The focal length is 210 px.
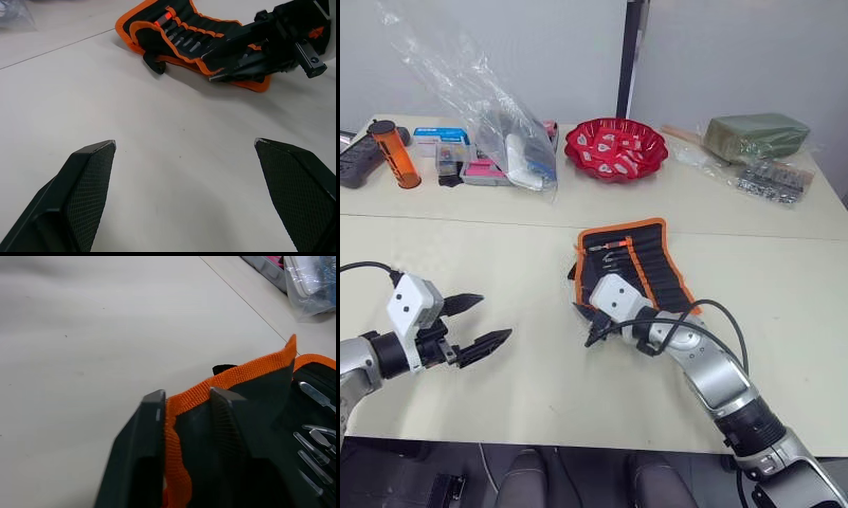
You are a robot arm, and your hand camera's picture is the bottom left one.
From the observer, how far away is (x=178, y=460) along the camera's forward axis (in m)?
0.086

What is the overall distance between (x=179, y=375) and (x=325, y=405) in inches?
4.42

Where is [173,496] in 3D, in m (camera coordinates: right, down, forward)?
(0.002, 0.047, 0.083)

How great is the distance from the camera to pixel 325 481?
0.124 m

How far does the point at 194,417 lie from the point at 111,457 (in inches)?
1.92

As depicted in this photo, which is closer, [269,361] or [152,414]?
[152,414]

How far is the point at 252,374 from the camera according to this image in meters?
0.122

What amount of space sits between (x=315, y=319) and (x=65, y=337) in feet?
1.101

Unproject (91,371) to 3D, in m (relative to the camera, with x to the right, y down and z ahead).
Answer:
(-0.047, -0.005, 0.127)

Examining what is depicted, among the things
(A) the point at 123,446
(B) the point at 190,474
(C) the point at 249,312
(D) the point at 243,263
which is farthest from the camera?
(D) the point at 243,263

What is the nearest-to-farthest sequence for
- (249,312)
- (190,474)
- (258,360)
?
(190,474), (258,360), (249,312)

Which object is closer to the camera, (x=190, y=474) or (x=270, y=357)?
(x=190, y=474)

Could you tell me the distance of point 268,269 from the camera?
32.8cm

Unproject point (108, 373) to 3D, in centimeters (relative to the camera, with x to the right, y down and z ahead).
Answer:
(-3.8, -0.4, 12.9)

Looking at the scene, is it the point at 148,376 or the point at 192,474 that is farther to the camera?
the point at 148,376

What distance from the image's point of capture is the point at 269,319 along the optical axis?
25.2cm

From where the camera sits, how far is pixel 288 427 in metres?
0.139

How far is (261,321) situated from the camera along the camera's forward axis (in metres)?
0.242

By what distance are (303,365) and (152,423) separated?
0.522ft

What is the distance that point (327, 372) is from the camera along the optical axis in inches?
6.72

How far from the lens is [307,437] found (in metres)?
0.139

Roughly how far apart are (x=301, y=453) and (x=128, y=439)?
0.122 meters

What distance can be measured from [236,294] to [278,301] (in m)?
0.079
